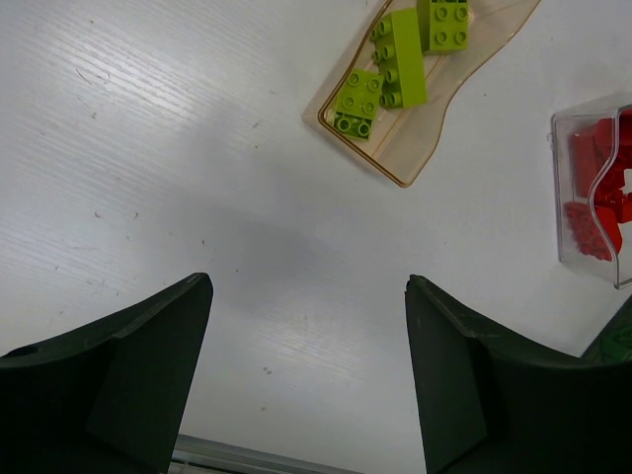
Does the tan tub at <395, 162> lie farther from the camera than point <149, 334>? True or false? true
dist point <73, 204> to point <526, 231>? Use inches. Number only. 15.5
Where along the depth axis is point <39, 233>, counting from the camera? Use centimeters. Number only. 27.0
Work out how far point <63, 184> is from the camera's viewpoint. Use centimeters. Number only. 26.6
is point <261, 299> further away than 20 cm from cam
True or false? true
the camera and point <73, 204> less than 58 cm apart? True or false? true
